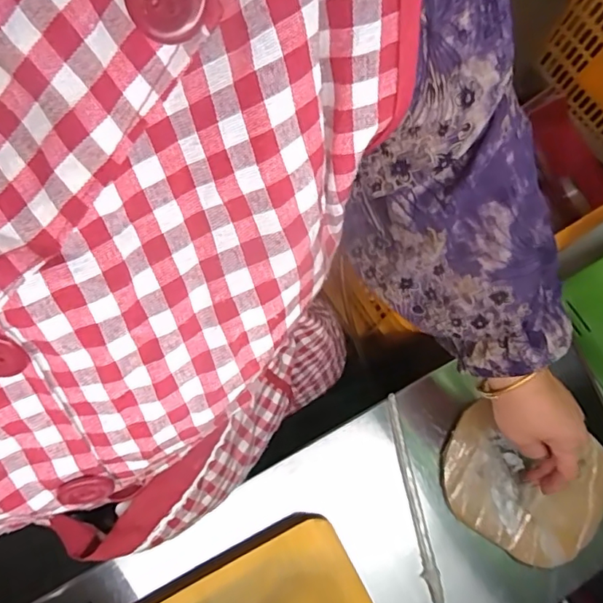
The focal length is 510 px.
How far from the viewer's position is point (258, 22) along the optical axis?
13.6cm

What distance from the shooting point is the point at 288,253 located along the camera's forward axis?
174mm

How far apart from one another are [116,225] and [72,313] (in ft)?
0.106

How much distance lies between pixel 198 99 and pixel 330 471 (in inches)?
16.98

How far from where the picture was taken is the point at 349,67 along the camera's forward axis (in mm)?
157

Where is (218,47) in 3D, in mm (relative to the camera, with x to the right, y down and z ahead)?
(-24, -72, 144)

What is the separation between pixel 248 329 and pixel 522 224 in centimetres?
24.9

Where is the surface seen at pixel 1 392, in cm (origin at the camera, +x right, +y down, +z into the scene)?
(-10.8, 3.3, 17.8)

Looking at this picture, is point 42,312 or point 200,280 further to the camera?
point 200,280

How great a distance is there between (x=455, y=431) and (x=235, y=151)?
0.444m

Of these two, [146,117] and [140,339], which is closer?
[146,117]

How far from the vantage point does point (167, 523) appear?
356 mm

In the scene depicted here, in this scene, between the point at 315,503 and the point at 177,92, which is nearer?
the point at 177,92

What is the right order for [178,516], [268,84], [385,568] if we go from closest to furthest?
[268,84] < [178,516] < [385,568]

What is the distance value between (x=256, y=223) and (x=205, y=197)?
1.9cm

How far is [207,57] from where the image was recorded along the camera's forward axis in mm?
146

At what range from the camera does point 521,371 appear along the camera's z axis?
0.396 m

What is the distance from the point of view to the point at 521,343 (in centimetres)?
39.4

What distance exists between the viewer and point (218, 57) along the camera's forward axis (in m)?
0.145

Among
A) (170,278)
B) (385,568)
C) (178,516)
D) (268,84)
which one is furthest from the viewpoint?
(385,568)

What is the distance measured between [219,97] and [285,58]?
23 mm

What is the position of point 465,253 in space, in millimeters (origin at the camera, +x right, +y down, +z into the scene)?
(116, -35, 370)

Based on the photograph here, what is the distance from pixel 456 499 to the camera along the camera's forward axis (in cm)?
50.3
